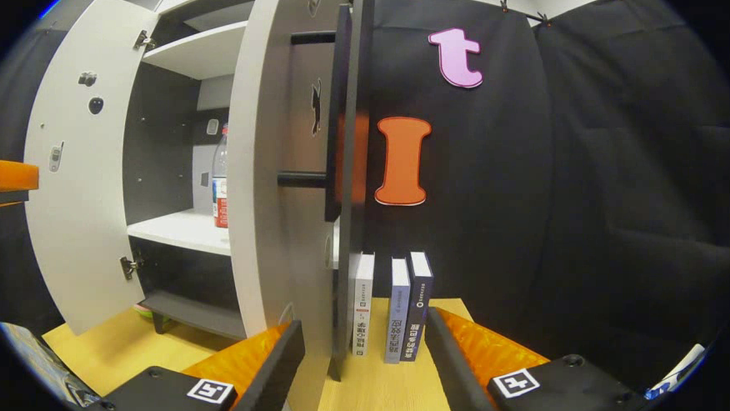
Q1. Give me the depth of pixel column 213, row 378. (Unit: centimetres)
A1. 7.0 centimetres

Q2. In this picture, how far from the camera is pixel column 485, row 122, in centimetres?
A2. 78.8 centimetres

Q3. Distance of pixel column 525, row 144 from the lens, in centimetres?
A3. 78.3 centimetres

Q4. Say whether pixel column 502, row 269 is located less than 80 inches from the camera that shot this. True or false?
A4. true

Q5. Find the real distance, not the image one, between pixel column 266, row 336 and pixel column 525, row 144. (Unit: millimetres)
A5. 958 millimetres

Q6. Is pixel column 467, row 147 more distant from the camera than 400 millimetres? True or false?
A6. true

